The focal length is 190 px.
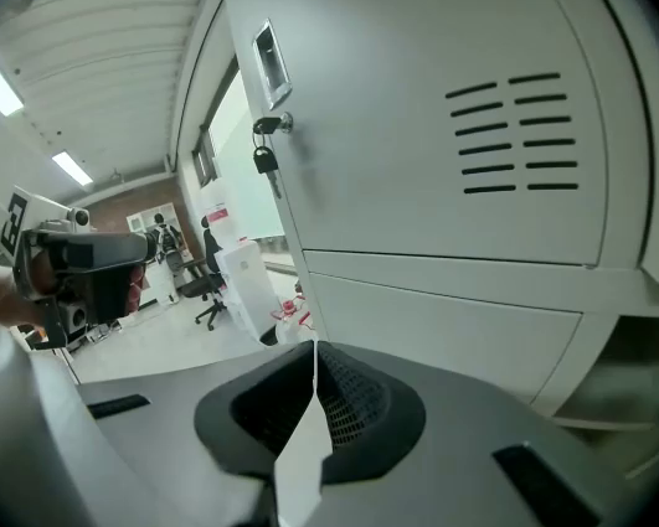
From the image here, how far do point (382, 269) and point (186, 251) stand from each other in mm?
4423

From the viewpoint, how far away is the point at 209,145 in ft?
7.37

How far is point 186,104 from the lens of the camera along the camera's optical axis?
151.8 centimetres

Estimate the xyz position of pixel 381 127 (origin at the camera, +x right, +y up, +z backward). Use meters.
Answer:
(0.037, 0.093, -0.109)

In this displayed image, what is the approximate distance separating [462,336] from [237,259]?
4.506 ft

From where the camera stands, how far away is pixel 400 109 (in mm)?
96

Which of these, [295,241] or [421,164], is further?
[295,241]

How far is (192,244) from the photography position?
140.24 inches

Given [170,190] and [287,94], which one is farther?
[170,190]

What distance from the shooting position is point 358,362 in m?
0.09

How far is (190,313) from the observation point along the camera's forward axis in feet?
7.67

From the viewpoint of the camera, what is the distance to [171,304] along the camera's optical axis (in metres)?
2.79

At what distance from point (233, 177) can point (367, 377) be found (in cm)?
261.2

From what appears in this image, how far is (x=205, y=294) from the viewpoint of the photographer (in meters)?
2.02

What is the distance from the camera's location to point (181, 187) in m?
3.19

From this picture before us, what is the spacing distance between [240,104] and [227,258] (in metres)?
1.65

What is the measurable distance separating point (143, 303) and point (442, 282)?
185.59 inches

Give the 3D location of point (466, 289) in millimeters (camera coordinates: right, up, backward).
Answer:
(97, -19, -118)

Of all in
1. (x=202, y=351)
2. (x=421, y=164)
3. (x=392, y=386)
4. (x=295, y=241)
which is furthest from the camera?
(x=202, y=351)

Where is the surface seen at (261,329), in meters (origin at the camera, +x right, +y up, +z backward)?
(-0.526, -0.519, -1.376)

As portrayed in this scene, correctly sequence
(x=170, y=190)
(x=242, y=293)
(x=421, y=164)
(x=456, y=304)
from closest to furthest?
(x=421, y=164) < (x=456, y=304) < (x=242, y=293) < (x=170, y=190)

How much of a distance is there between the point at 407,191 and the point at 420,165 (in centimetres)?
1.9

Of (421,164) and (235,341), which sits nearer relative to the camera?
(421,164)
